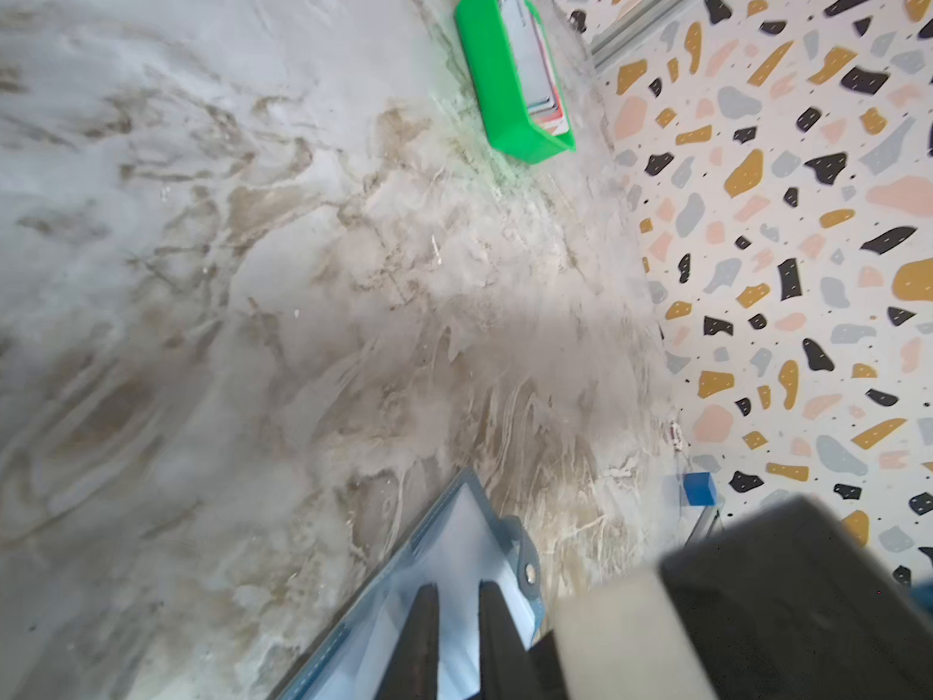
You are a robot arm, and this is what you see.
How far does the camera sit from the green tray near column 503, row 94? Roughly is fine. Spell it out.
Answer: Thirty-two centimetres
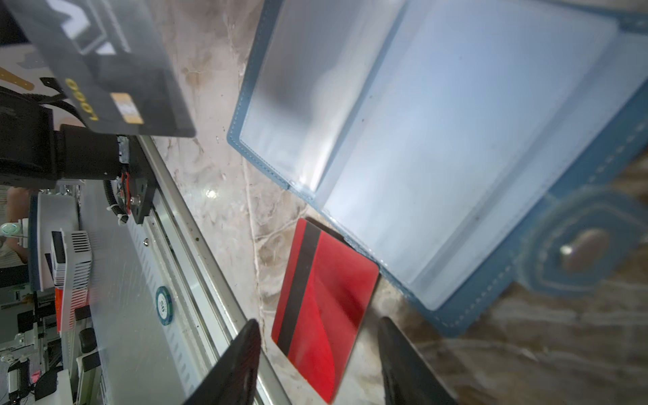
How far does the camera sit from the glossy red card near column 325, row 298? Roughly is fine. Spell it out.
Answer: Thirteen centimetres
